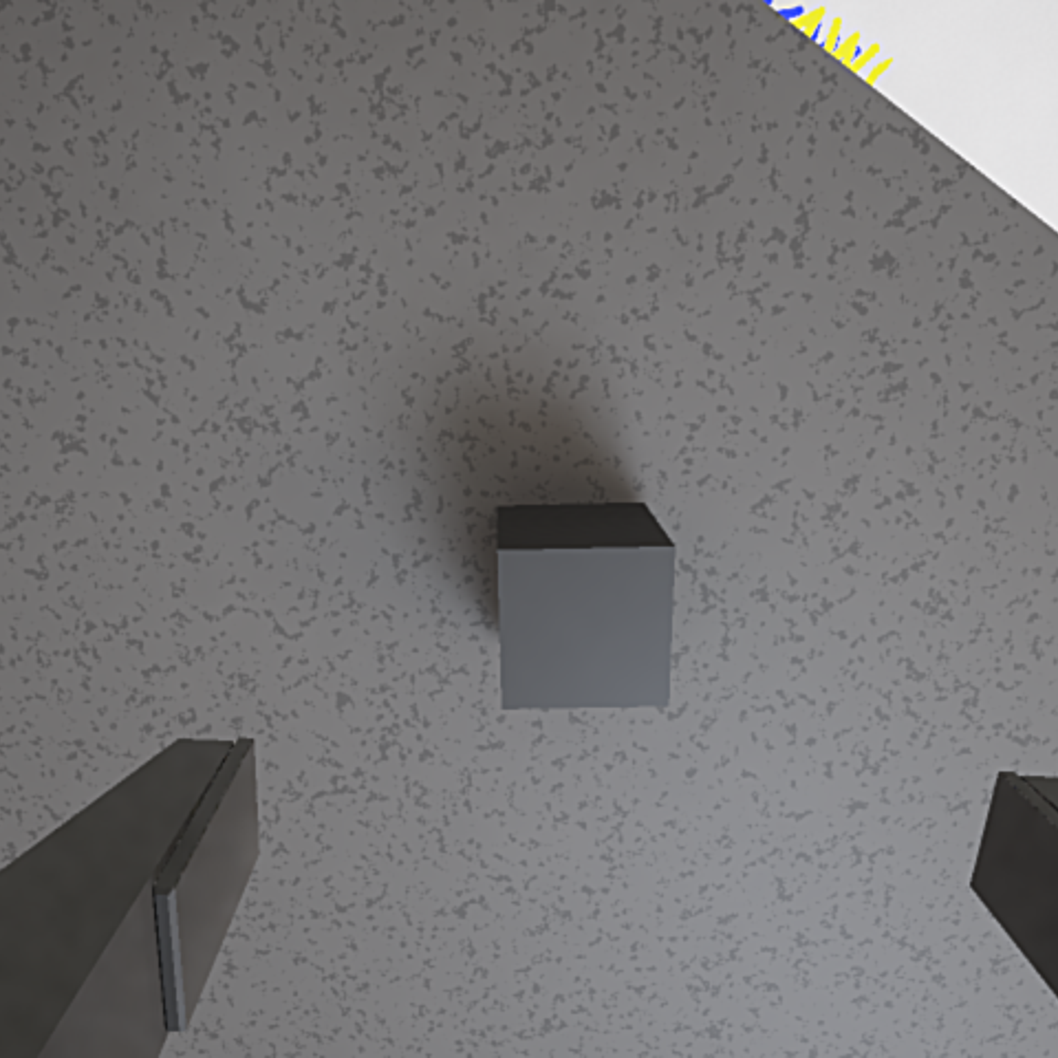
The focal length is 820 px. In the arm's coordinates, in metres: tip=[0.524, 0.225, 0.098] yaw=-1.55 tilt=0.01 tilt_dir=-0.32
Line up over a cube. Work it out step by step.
Cube: at (585, 607)
Where the gripper would land: (572, 618)
Gap right in the image ≈ 0.003 m
Gap up in the image ≈ 0.003 m
Image right, in the arm's axes = (cos(yaw), sin(yaw)) = (cos(-1.55), sin(-1.55)) = (0.021, -1.000)
Image up, in the arm's axes = (-sin(yaw), cos(yaw)) = (1.000, 0.021)
Move = gap right * image right + gap up * image up = 0.003 * (0.021, -1.000) + 0.003 * (1.000, 0.021) = (0.003, -0.003) m
Target = tip + move = (0.524, 0.225) + (0.003, -0.003) = (0.527, 0.222) m
Distance to move = sqrt(0.003^2 + (-0.003)^2) = 0.004 m
Lined up before moving (within 0.02 m)? 0.004 < 0.02, so yes
